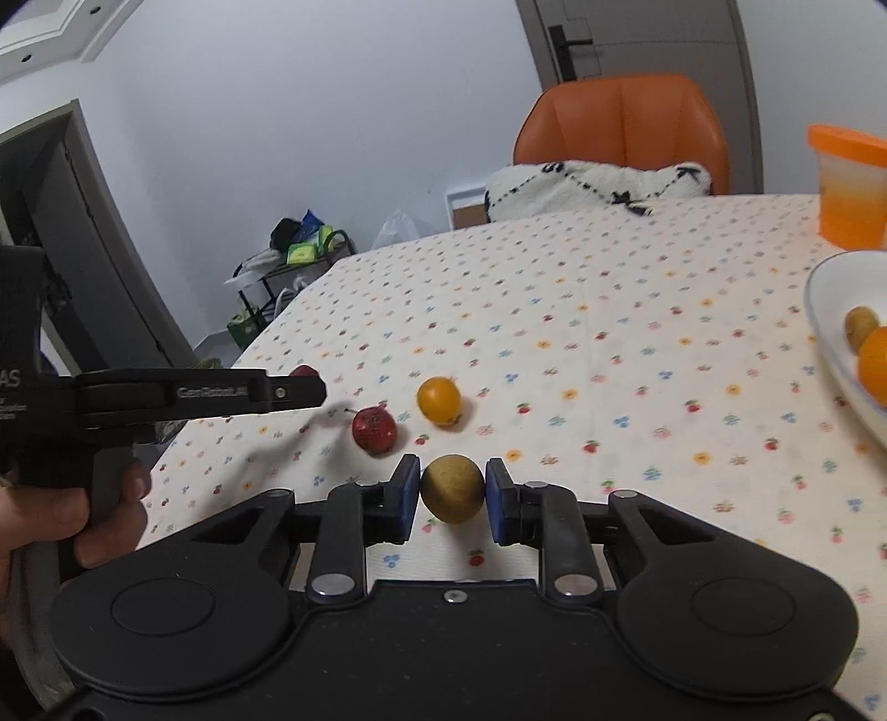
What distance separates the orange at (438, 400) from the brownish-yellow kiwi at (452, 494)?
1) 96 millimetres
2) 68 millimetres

1)

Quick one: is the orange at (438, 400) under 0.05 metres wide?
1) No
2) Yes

2)

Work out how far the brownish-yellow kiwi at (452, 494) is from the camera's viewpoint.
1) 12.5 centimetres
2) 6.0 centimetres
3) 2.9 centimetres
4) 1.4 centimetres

1)

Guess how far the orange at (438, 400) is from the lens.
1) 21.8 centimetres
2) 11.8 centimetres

1)

